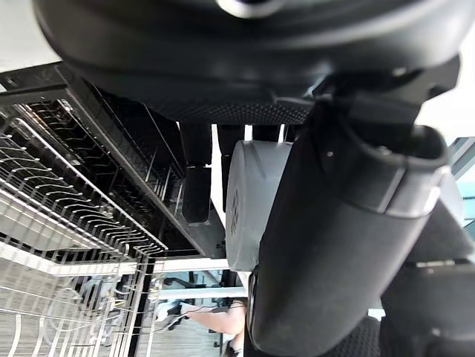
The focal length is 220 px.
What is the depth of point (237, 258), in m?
0.10
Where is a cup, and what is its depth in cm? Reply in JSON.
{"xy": [253, 208], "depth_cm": 9.1}
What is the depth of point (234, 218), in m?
0.11
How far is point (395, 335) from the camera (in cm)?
7.0
